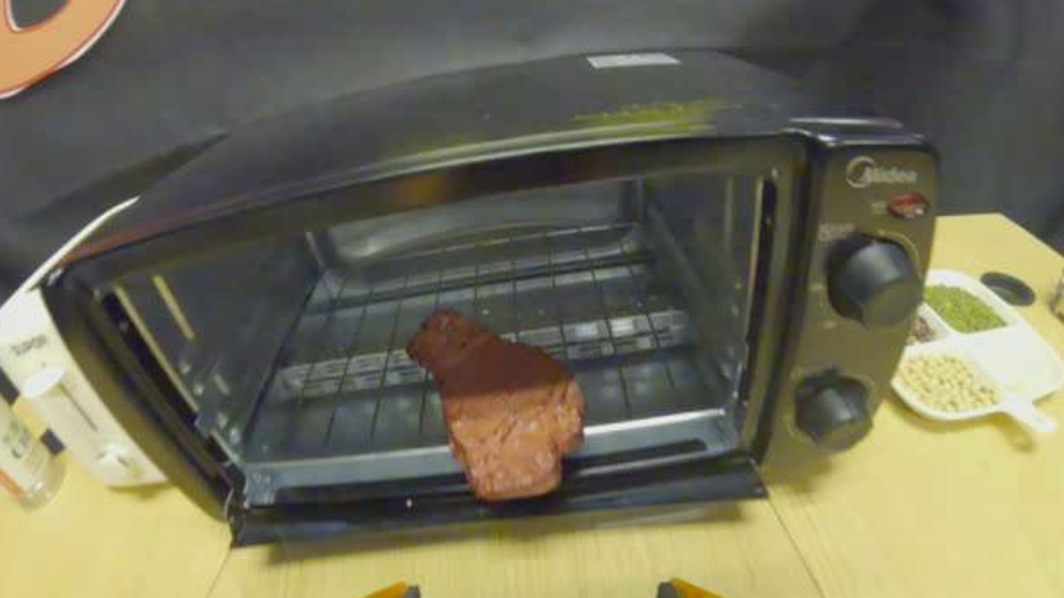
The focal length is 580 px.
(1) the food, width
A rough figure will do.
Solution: 59 mm
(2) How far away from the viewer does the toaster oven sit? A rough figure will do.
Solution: 354 mm
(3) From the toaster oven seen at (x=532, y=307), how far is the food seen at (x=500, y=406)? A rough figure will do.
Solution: 129 mm
